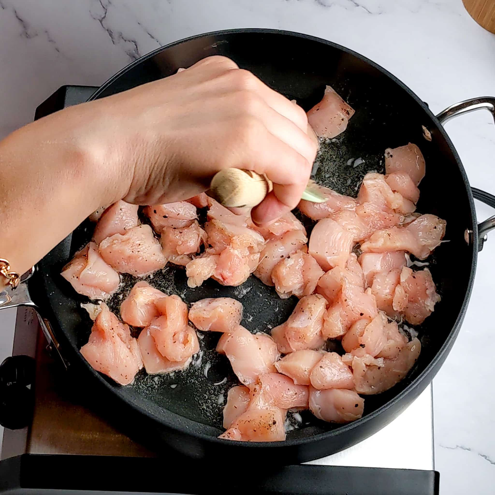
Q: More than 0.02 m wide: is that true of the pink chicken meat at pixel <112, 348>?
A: yes
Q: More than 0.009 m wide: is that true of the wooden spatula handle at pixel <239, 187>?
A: yes
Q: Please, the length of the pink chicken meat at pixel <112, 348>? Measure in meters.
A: 0.055
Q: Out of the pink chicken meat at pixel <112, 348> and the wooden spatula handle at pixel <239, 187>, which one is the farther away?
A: pink chicken meat
